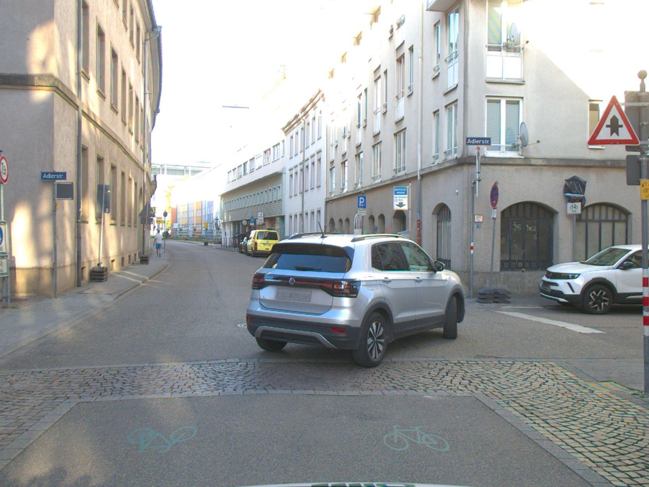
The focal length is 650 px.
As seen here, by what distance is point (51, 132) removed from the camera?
647 inches

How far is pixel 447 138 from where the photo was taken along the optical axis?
19.5 metres

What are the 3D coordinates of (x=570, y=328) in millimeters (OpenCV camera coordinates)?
(4360, 1444, 11590)

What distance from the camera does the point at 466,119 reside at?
17.8m

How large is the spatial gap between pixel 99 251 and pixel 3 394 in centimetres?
1631

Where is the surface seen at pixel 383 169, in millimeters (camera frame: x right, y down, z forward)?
(2379, -2876, 26563)

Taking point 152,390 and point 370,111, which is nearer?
point 152,390

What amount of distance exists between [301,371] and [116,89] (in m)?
21.4

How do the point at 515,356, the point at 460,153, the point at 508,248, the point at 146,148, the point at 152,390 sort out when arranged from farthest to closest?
1. the point at 146,148
2. the point at 508,248
3. the point at 460,153
4. the point at 515,356
5. the point at 152,390

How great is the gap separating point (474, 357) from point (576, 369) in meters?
1.28

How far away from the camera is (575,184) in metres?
17.8

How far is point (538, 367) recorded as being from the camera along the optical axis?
834cm

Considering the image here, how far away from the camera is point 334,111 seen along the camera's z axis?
121ft

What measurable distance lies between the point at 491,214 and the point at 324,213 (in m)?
22.3

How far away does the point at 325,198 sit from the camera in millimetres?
39701

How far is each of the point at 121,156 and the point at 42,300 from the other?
1237cm

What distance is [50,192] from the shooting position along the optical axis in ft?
53.9

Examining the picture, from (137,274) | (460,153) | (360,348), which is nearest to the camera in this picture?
(360,348)

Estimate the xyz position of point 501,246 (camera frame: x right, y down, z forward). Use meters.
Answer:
(4.88, 0.09, 18.03)

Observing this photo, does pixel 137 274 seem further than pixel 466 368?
Yes

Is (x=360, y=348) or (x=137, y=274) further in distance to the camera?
(x=137, y=274)

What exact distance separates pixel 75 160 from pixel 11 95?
284 cm

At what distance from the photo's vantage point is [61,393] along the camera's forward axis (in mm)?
6912
